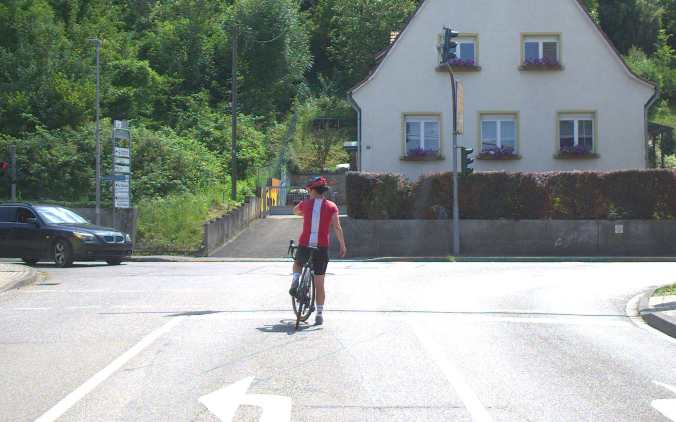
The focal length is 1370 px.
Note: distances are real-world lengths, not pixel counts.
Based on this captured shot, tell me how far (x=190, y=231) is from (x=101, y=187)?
144 inches

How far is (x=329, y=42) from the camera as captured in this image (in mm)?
76386

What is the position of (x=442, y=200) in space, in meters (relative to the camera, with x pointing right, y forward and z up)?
(3.11, 40.54, 0.31)

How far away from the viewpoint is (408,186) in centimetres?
4068

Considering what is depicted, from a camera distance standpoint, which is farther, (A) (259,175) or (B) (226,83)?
(B) (226,83)

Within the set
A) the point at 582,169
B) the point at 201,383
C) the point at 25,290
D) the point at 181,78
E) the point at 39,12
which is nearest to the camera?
the point at 201,383

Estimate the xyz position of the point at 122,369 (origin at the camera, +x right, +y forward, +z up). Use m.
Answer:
(-1.80, 11.41, -1.31)

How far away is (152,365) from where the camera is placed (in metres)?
11.7

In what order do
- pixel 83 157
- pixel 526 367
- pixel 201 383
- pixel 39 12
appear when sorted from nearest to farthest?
pixel 201 383, pixel 526 367, pixel 83 157, pixel 39 12

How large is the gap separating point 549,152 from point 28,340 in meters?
33.5

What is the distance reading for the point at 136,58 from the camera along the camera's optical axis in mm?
56592

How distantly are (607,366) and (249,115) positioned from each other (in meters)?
49.9

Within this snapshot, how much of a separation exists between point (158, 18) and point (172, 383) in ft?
195

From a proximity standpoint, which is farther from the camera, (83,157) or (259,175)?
(259,175)

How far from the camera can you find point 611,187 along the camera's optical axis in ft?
131

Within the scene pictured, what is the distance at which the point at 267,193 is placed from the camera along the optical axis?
51.2 m

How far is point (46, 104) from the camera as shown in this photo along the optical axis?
155 ft

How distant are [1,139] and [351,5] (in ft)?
100

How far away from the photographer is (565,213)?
40.4 metres

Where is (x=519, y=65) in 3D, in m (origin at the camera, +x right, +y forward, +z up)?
(6.07, 45.71, 4.84)

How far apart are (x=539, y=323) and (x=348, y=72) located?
55.8 metres

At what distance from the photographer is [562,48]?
50581 millimetres
